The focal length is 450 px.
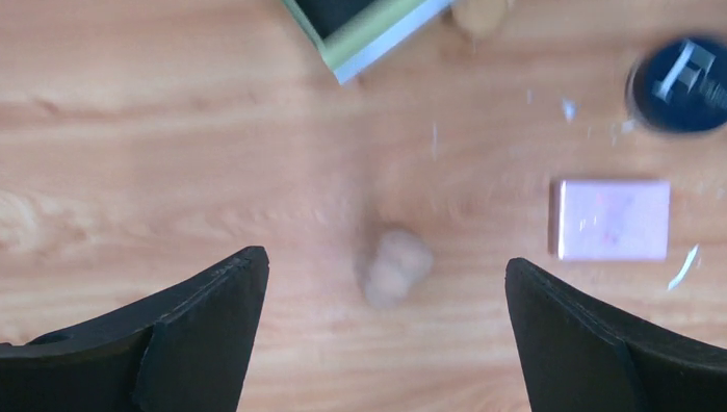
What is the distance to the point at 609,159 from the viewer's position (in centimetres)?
29.8

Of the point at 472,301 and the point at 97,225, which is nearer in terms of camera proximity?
the point at 472,301

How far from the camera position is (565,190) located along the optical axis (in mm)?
292

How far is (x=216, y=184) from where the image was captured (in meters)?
0.33

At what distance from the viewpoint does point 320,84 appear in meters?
0.31

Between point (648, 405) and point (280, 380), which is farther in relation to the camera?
point (280, 380)

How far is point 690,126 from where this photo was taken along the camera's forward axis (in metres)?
0.27

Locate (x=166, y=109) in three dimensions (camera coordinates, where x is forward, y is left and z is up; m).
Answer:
(0.325, 0.139, 0.068)

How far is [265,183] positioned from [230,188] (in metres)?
0.03

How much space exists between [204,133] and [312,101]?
3.17 inches

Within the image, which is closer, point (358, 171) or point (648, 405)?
point (648, 405)

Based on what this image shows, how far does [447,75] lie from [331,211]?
124mm

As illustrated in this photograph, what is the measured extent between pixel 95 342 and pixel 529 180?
282 millimetres

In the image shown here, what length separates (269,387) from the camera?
332mm

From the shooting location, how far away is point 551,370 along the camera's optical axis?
0.11 metres

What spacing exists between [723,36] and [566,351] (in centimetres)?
30.9

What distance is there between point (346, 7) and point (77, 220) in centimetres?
24.6

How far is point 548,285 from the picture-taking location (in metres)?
0.11

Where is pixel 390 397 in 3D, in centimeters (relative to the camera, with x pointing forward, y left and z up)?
(32.4, -2.0, -13.9)

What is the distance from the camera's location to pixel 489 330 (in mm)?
314

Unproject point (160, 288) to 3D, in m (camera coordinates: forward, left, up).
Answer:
(0.335, 0.148, -0.061)
